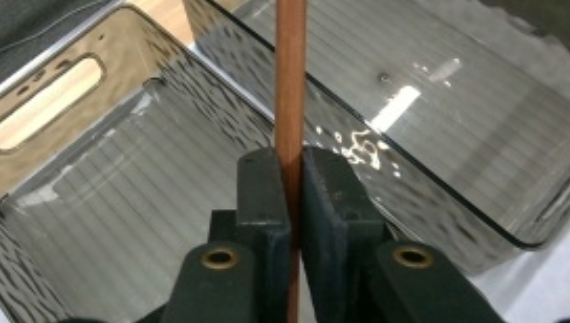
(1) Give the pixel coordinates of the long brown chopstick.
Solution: <290, 28>
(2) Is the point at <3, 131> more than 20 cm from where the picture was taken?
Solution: Yes
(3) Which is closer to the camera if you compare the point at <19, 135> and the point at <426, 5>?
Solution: The point at <19, 135>
